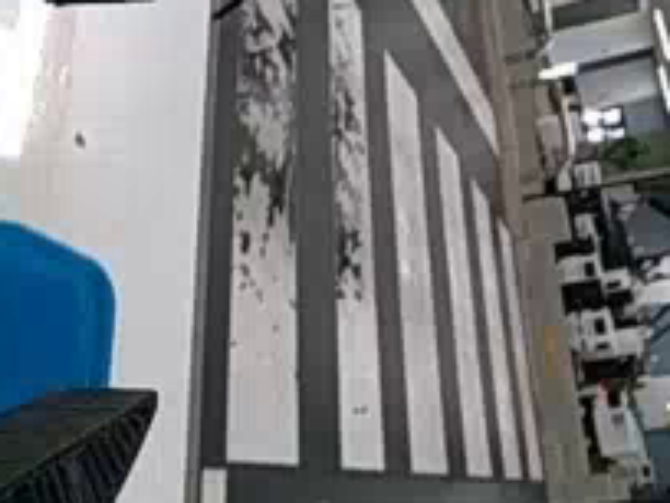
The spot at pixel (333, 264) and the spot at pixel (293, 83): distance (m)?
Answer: 0.711 m
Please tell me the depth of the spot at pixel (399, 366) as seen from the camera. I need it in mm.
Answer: 3228 mm
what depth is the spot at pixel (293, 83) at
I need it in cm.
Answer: 272.6 cm
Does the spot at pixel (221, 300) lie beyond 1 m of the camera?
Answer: Yes
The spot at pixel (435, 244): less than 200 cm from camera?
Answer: No
